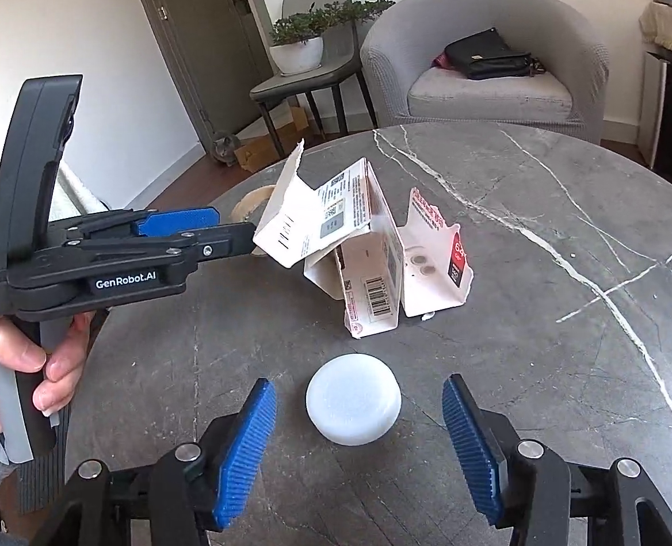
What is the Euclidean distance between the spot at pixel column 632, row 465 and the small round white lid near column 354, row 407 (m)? around 0.096 meters
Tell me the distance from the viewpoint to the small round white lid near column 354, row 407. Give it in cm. around 12.3 centimeters
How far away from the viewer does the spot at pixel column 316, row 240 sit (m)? around 0.177 meters
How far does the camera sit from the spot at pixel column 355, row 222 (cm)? around 16.5 centimeters
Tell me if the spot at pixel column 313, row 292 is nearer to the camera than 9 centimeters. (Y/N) N
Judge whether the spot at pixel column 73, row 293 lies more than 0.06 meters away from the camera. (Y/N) Y
